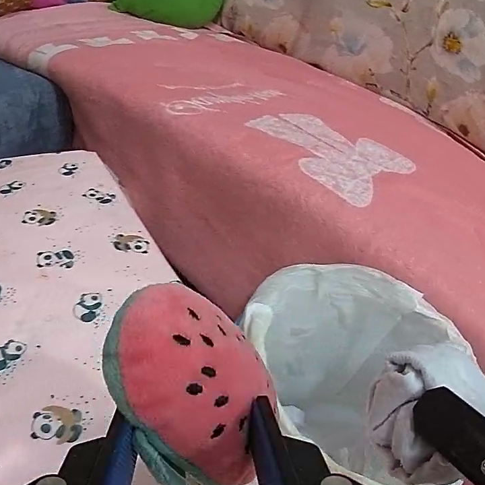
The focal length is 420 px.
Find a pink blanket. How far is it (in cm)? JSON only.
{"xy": [252, 162], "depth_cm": 49.3}
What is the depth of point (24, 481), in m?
0.23
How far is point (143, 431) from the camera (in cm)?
10.6
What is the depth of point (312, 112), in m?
0.67
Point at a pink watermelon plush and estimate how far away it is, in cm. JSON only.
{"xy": [184, 374], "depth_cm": 10.7}
